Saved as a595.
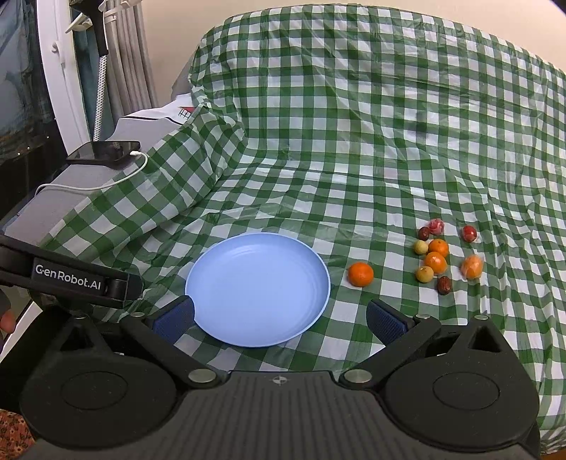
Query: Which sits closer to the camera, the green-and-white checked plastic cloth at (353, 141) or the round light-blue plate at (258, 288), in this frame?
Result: the round light-blue plate
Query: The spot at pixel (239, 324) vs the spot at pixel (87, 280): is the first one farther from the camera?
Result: yep
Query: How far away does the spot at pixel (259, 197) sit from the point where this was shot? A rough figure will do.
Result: about 55 centimetres
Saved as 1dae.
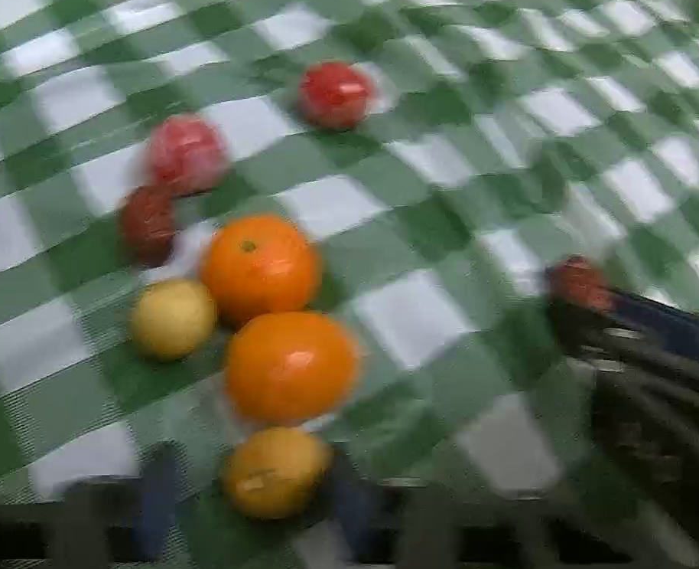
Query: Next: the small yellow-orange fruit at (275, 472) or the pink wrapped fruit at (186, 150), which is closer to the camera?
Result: the small yellow-orange fruit
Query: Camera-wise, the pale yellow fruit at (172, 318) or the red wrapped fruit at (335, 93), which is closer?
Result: the pale yellow fruit
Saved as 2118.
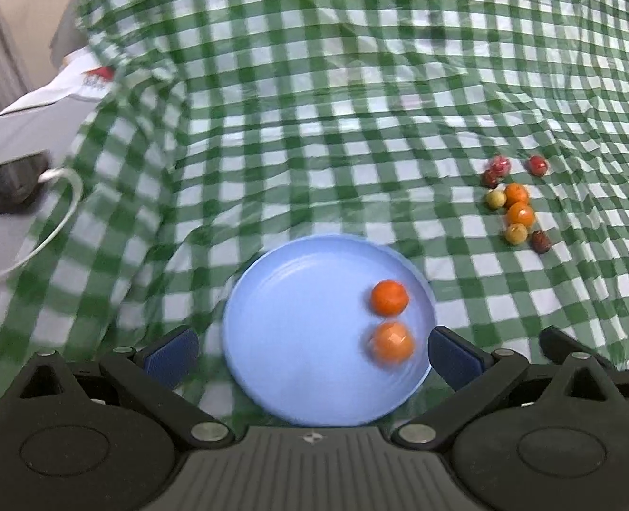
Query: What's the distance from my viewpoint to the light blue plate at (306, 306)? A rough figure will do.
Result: about 35 centimetres
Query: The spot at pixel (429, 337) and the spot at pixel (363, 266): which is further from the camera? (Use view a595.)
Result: the spot at pixel (363, 266)
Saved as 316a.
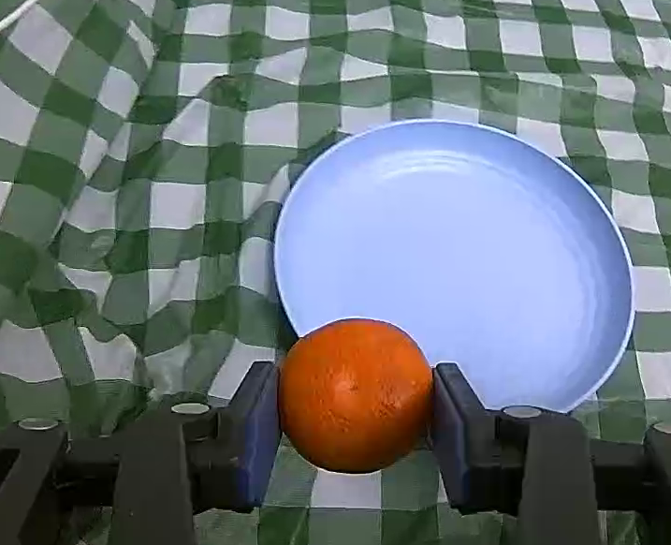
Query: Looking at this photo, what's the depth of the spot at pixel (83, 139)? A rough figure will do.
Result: about 33 centimetres
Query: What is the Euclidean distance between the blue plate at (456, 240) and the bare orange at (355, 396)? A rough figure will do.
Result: about 27 centimetres
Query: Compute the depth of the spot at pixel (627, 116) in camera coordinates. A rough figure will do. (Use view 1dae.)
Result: about 29 centimetres
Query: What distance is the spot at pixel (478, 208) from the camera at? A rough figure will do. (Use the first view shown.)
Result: about 46 centimetres
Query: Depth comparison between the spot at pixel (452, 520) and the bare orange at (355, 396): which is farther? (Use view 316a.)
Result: the spot at pixel (452, 520)
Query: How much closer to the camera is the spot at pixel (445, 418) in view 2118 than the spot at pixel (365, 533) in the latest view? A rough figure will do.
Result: 24 centimetres
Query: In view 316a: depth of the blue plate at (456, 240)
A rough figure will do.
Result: about 40 centimetres
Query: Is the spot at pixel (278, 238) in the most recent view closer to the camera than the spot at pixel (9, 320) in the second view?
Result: nope
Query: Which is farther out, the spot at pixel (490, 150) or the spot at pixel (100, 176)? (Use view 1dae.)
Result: the spot at pixel (490, 150)
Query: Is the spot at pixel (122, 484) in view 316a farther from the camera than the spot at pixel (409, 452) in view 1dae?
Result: nope
